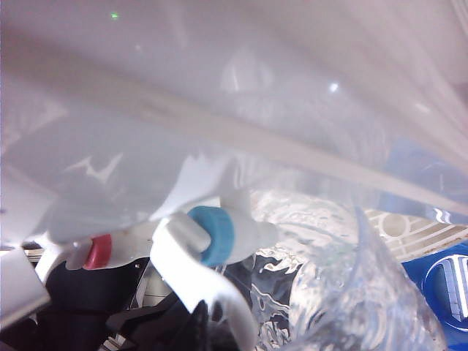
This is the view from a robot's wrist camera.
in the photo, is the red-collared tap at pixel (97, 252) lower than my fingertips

no

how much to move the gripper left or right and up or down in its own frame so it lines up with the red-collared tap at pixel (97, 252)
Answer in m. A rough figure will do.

left by 0.08, down by 0.06

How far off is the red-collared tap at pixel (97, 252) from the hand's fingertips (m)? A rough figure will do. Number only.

0.13

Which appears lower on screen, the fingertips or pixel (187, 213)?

the fingertips

